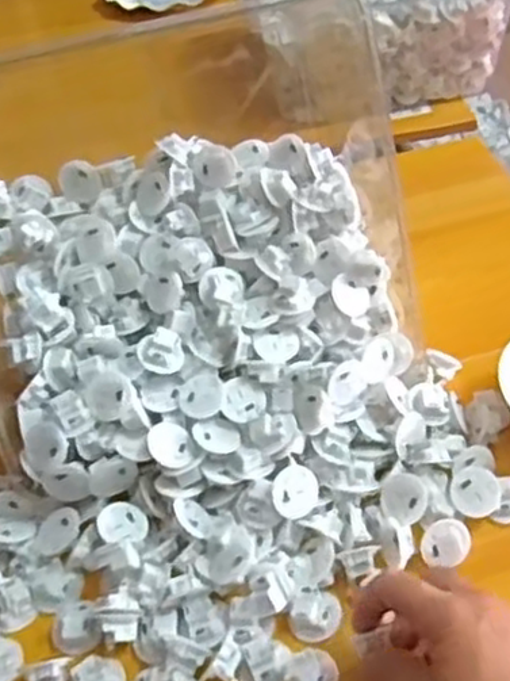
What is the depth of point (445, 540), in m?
0.570
